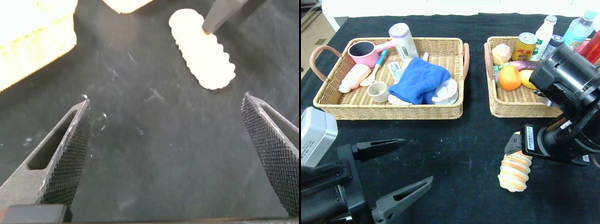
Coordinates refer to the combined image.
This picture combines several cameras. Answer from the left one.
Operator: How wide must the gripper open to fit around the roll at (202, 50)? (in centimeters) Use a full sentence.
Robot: To fit around the roll at (202, 50), the fingers should spread 6.0 centimeters.
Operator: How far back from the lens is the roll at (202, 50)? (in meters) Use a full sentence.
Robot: The roll at (202, 50) appears at a camera distance of 0.312 meters.
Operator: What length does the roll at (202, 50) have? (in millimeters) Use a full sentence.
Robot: Measured along its longest side, the roll at (202, 50) is about 149 millimeters.
